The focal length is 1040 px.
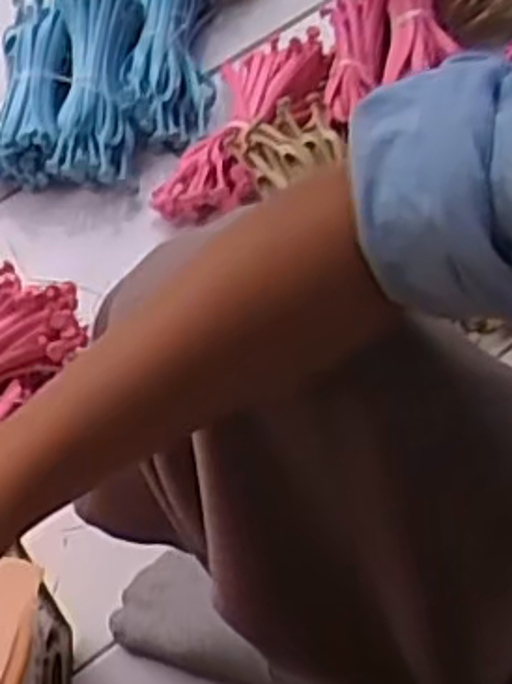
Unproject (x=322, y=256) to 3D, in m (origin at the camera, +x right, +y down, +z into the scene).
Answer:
(0.023, -0.029, 0.374)

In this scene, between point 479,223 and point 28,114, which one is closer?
point 479,223

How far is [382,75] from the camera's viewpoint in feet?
3.024

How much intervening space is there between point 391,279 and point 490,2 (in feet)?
2.238

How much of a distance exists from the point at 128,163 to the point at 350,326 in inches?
22.17

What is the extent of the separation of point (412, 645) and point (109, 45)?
2.118 feet

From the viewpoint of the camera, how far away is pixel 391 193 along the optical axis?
1.167ft

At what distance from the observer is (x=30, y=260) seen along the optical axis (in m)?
0.959

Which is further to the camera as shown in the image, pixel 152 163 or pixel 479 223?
pixel 152 163

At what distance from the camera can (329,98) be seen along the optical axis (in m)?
0.895

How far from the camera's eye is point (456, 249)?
1.139 feet

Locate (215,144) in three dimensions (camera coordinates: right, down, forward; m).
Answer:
(-0.035, -0.164, 0.893)

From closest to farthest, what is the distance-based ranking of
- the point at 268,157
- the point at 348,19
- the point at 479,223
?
the point at 479,223, the point at 268,157, the point at 348,19

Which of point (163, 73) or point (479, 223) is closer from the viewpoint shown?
point (479, 223)

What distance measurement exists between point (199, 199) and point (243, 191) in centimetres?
3.8

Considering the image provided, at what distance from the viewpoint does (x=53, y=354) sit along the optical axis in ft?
2.579

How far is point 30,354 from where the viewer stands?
0.780m

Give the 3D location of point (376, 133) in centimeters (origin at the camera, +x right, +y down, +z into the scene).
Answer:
(4.0, -6.9, 36.4)

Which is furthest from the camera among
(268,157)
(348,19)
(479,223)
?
(348,19)

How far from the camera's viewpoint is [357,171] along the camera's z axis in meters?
0.365

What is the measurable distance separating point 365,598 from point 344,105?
532 mm

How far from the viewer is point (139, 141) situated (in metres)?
0.924

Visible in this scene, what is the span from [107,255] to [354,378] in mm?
587
